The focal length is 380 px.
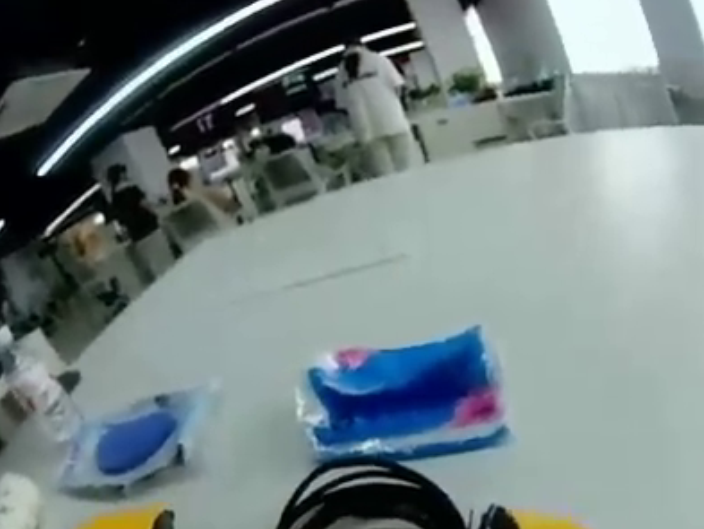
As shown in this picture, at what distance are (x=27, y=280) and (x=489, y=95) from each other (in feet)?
18.784

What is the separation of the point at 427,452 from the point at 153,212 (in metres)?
3.574

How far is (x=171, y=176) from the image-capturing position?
257.6 centimetres

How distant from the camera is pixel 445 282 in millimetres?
392

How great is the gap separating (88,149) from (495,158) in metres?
5.294

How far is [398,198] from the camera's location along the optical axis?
0.777 meters

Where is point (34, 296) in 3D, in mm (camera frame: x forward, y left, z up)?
(3699, 4137, -195)

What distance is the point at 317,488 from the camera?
191mm

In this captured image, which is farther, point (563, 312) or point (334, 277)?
point (334, 277)

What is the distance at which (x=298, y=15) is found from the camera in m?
4.420

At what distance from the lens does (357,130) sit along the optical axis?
264.6cm

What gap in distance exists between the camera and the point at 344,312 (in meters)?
0.405

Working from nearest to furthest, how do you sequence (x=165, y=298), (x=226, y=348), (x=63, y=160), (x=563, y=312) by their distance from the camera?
(x=563, y=312)
(x=226, y=348)
(x=165, y=298)
(x=63, y=160)

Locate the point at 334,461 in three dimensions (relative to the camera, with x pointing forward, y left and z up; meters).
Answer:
(0.211, 0.010, -0.121)

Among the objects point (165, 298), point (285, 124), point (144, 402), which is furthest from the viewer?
point (285, 124)

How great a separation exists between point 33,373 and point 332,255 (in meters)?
0.464

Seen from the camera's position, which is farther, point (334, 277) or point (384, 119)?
point (384, 119)

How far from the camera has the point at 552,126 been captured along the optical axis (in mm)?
2516

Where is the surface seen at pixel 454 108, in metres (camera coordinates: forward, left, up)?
(2.949, -0.859, 1.344)

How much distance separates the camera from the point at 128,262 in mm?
3981

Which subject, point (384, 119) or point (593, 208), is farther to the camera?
point (384, 119)

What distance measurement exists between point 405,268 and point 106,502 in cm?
41.3

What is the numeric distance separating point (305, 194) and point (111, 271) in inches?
111.00
